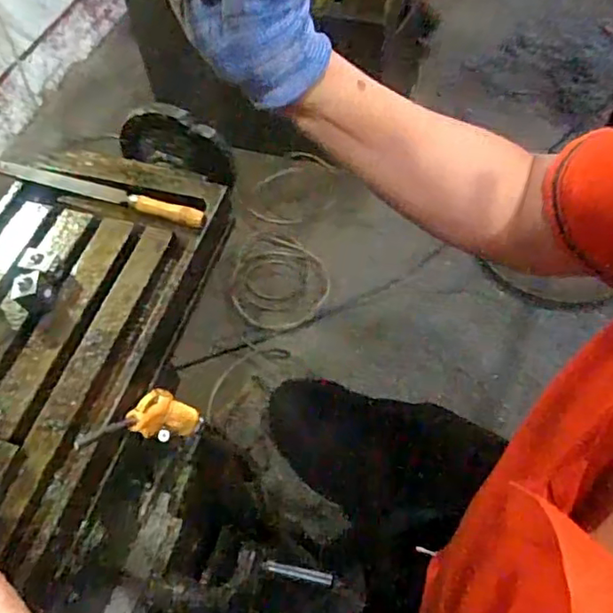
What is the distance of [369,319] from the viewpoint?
1.622 m

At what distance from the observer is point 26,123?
6.815 feet

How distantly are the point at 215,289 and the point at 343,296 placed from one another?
1.169 ft

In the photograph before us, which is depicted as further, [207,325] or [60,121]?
[60,121]

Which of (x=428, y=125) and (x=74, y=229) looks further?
(x=74, y=229)

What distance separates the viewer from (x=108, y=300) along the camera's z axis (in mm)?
551

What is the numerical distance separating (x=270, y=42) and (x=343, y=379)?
52.09 inches

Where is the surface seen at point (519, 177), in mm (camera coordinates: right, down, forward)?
(139, -84, 388)

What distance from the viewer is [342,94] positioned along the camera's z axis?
0.340m

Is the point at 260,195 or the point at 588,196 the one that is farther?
the point at 260,195

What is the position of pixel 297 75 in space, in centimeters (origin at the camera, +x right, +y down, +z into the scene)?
(-0.5, -12.2, 31.7)

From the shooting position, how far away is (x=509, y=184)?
1.272ft

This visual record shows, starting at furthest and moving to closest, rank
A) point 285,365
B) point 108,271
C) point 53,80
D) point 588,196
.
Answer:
point 53,80
point 285,365
point 108,271
point 588,196

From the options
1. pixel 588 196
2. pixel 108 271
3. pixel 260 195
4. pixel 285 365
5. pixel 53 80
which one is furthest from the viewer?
pixel 53 80

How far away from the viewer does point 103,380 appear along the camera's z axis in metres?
0.528

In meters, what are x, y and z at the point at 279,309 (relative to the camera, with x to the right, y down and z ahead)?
(-0.073, 0.008, 1.615)

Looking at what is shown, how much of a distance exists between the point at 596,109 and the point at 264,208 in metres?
1.177

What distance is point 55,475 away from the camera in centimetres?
48.4

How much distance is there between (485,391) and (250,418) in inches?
25.70

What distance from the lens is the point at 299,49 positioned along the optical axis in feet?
1.015

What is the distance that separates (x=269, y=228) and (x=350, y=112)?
4.455ft

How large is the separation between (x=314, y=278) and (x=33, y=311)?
1131 mm

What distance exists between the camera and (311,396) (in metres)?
0.751
